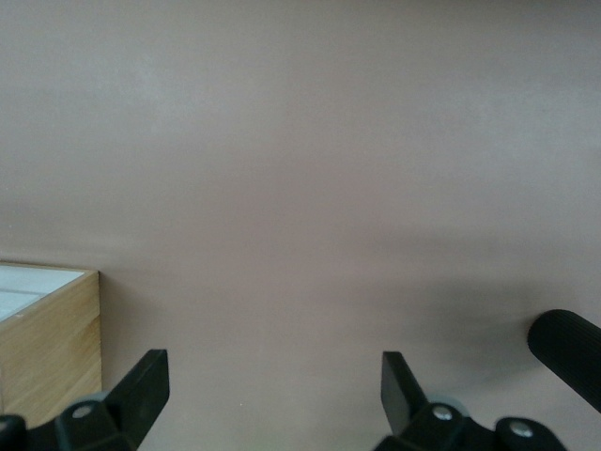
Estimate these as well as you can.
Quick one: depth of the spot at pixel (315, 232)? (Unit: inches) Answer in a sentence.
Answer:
Seen from the camera, the spot at pixel (315, 232) lies at a depth of 22.0 in.
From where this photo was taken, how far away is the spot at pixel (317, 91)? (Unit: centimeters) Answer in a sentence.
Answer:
The distance from the camera to the spot at pixel (317, 91) is 51.3 cm.
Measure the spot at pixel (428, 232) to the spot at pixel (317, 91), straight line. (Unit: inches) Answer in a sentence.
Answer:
Measured in 3D, the distance from the spot at pixel (428, 232) to the spot at pixel (317, 91) is 10.6 in.
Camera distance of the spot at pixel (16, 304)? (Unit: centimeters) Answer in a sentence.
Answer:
The depth of the spot at pixel (16, 304) is 42.7 cm.
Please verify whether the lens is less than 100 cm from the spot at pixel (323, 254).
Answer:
yes
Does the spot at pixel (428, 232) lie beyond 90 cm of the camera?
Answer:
no
